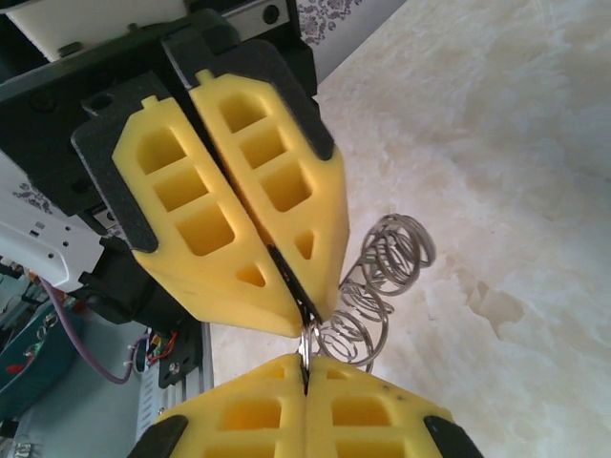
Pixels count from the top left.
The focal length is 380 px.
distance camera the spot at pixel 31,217 38.3 cm
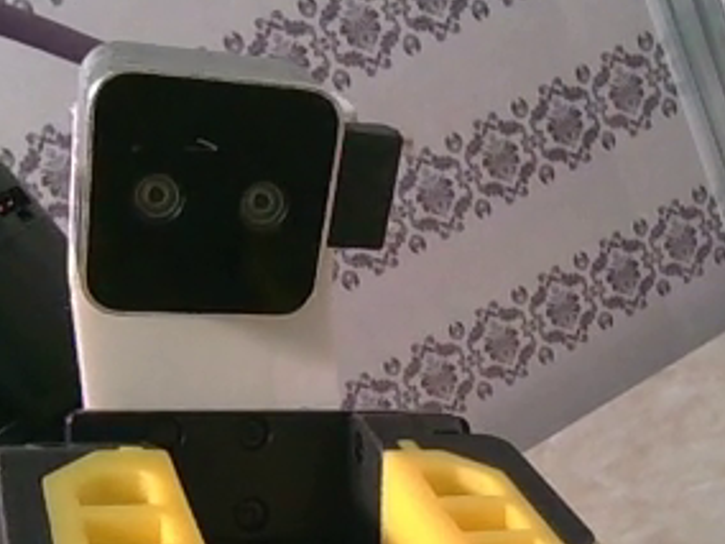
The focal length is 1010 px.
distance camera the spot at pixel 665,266 85.1 cm
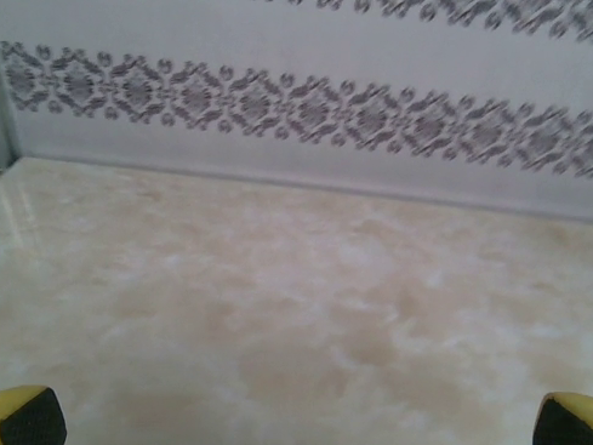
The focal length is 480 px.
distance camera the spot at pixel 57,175 47.3 cm
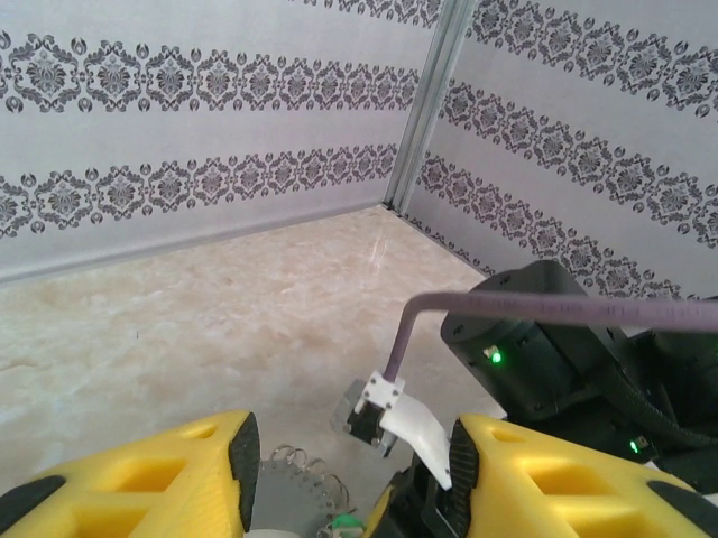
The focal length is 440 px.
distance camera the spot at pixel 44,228 48.7 cm
